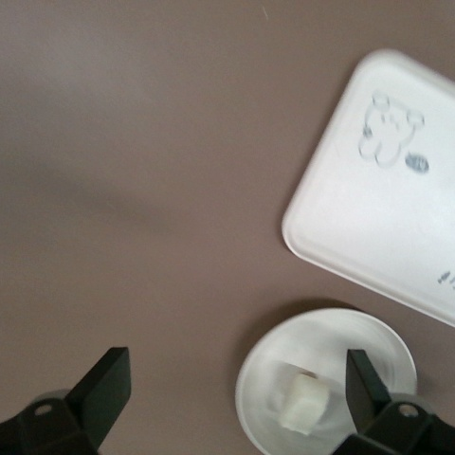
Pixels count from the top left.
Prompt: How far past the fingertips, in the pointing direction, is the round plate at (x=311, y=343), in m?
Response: 0.232

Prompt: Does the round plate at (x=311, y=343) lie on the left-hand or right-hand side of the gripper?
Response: right

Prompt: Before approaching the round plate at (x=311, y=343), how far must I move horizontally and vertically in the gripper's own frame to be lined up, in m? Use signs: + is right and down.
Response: [0.065, 0.081]

